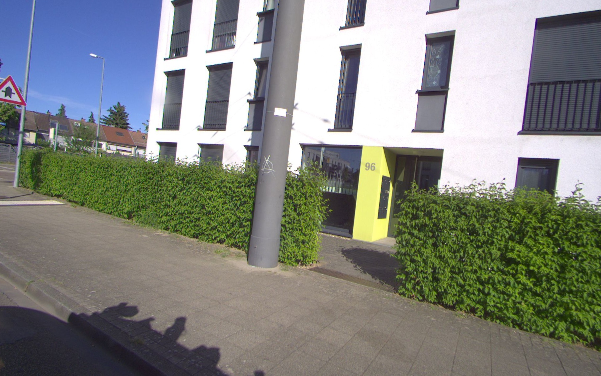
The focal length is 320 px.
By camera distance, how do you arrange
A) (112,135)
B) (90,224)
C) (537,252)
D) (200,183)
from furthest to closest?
1. (112,135)
2. (90,224)
3. (200,183)
4. (537,252)

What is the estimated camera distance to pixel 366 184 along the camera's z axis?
8674 millimetres

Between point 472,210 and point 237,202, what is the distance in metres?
4.09

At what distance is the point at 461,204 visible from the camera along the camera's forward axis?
4.28 m

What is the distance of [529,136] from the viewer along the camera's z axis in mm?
6837

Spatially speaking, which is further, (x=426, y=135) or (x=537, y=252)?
(x=426, y=135)

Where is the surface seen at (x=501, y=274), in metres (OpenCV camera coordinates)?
(2.54, 1.06, 4.07)

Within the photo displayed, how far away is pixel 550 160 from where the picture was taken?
675 centimetres

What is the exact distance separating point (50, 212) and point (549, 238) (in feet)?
35.9

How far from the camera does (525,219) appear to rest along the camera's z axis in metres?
3.93

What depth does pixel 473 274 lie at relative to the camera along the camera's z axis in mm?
4211

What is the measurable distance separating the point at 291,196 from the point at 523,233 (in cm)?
348

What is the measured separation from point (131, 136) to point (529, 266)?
236ft

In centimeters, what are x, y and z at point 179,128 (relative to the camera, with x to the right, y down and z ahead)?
(-490, -230, 1316)

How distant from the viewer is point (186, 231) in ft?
23.5

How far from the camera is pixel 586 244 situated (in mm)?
3626

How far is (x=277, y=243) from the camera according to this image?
17.8 ft

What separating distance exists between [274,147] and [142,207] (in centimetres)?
460

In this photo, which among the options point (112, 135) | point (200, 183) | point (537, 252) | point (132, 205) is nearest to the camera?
point (537, 252)

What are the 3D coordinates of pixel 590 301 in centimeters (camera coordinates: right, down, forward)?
(325, 122, 359)

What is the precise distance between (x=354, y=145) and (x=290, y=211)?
387 centimetres

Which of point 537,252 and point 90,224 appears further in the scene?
point 90,224

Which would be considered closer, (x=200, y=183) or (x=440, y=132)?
(x=200, y=183)
